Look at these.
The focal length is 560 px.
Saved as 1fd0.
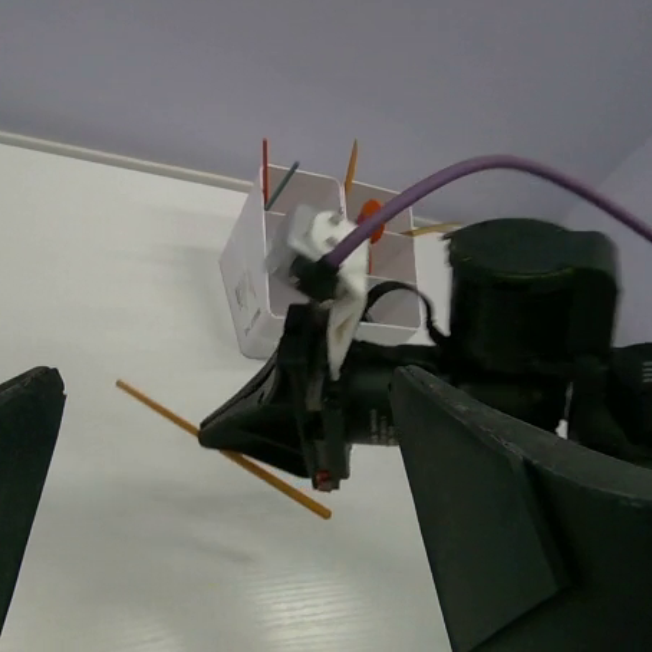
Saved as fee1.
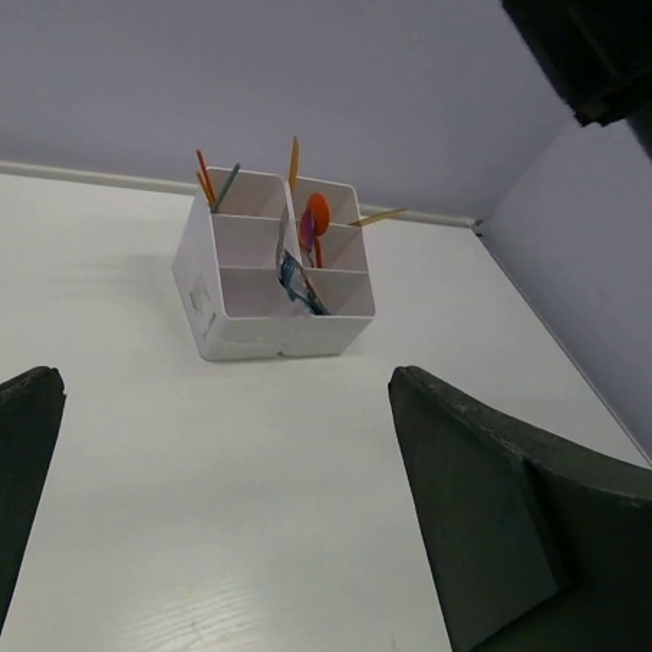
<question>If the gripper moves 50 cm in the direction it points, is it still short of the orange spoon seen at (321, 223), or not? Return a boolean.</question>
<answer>False</answer>
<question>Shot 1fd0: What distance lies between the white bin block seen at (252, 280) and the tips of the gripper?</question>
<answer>40.4 cm.</answer>
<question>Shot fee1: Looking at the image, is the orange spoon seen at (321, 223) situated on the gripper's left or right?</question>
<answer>Right.</answer>
